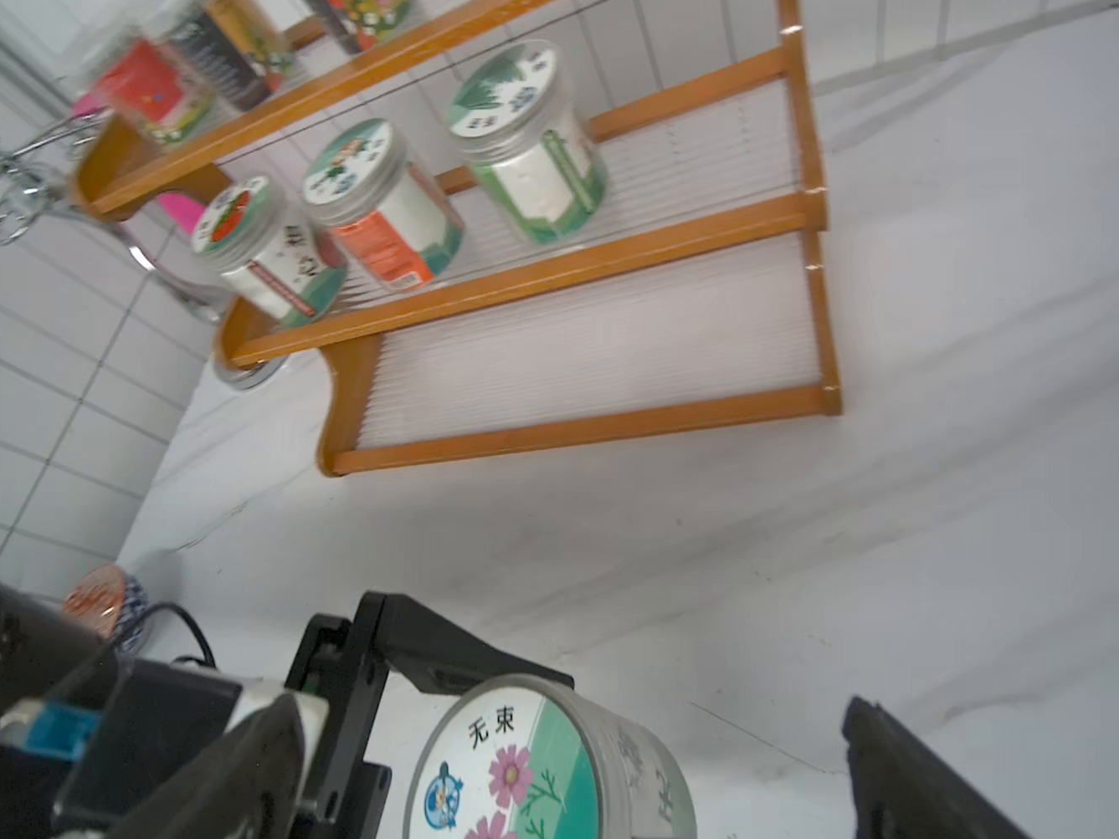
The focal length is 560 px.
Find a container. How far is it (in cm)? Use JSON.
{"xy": [549, 827], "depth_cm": 17.2}
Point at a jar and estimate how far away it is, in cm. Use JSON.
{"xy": [370, 193], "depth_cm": 36.8}
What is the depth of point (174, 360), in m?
0.854
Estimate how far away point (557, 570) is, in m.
0.452
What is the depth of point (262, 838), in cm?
8.5
